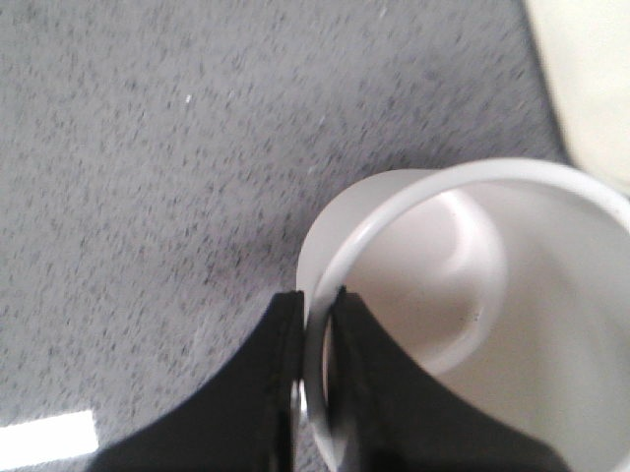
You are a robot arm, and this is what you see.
Operator: What depth does the camera see pixel [184, 410] at? Report lengths in mm.
Robot: From the viewpoint of this photo, pixel [184, 410] is 70 millimeters away.
Operator: What depth does the camera see pixel [560, 439] at? Report lengths in mm.
Robot: From the viewpoint of this photo, pixel [560, 439] is 148 millimeters away.
Operator: What depth does the camera see pixel [227, 252] at? Report lengths in mm.
Robot: From the viewpoint of this photo, pixel [227, 252] is 261 millimeters away.
Operator: What depth does the camera see pixel [523, 85] at? Report lengths in mm.
Robot: From the viewpoint of this photo, pixel [523, 85] is 241 millimeters away.
